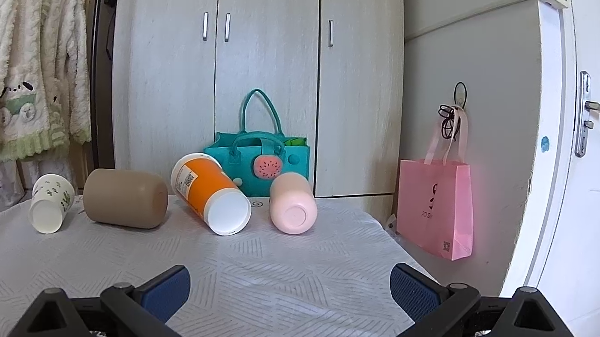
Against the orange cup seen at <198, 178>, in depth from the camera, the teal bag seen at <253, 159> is farther.
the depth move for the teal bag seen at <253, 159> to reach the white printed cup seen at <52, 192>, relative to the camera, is closer
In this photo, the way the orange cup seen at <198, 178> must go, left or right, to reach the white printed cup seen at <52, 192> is left.
